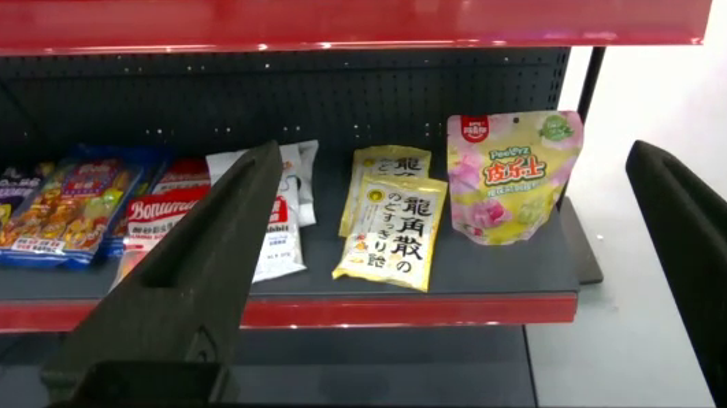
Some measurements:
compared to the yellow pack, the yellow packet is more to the left in this shot.
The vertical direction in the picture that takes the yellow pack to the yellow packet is down.
